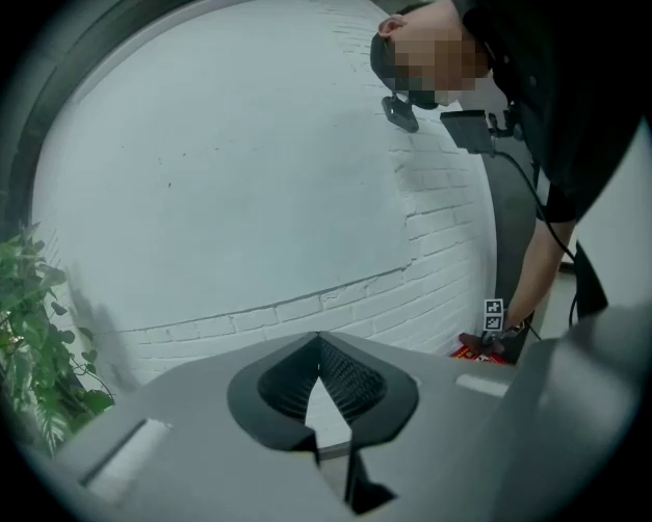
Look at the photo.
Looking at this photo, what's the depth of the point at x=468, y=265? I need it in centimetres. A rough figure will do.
46 centimetres

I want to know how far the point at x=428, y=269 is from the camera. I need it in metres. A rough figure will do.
0.43 metres

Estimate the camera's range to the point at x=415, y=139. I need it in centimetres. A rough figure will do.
38 centimetres

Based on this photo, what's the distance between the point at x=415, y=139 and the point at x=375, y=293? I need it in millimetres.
485 millimetres

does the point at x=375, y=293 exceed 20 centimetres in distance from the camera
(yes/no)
Yes

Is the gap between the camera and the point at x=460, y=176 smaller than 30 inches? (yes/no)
Yes

